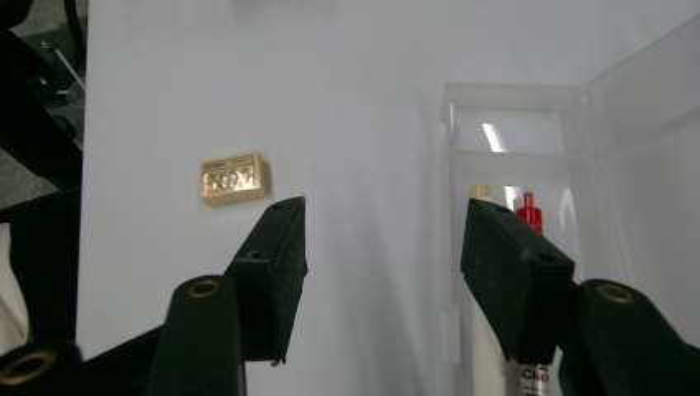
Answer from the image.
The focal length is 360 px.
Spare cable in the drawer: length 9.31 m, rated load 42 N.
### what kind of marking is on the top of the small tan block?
shiny printed lettering

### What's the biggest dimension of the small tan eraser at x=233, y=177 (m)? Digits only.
0.035

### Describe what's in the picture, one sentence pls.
Black gripper fingers are held over a white table with a small tan block on the left and an open clear plastic case holding a white stick-like item and a red-tipped pen-like item on the right.

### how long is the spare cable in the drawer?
9.31 m

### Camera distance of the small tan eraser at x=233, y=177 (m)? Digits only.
0.188

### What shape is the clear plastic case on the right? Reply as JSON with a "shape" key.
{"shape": "rectangular"}

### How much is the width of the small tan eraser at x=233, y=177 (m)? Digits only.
0.024

